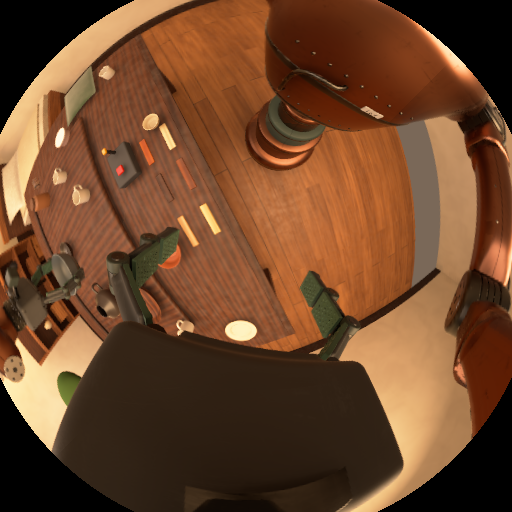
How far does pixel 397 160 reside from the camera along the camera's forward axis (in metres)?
1.164

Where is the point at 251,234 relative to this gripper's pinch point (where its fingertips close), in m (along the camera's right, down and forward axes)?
(-0.026, -0.190, 1.290)

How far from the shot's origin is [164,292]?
29.58 inches

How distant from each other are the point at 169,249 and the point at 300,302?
1.829 meters

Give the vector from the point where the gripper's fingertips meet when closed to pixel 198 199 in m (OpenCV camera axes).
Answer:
(-0.214, -0.227, 0.452)

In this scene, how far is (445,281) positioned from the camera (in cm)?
148.3

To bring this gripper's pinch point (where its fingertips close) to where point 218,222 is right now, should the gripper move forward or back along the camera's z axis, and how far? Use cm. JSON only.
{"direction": "forward", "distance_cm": 49.5}

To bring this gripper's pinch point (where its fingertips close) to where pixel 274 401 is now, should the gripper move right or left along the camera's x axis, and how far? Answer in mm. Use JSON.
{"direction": "right", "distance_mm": 17}

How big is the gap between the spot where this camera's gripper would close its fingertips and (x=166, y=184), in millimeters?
612

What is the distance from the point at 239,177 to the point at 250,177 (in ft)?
0.288

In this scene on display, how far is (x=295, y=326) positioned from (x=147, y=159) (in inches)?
84.08

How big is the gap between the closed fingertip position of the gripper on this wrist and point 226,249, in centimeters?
55.7

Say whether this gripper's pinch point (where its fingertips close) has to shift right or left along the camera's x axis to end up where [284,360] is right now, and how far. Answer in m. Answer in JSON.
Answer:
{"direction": "right", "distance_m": 0.022}

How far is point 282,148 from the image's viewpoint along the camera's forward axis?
78.1cm

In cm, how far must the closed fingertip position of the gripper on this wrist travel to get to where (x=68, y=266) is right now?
39.0

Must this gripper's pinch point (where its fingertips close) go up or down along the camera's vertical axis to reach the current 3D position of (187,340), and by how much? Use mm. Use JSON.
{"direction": "down", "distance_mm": 20}

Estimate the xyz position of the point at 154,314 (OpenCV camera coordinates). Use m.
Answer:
(-0.554, 0.319, 0.781)

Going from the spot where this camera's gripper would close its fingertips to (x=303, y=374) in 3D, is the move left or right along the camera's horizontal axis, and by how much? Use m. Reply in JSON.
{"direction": "right", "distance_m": 0.027}

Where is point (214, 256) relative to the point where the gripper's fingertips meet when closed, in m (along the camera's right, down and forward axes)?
(-0.167, -0.003, 0.555)

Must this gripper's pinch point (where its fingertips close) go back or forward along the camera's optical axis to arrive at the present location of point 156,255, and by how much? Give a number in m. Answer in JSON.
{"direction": "back", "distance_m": 0.056}
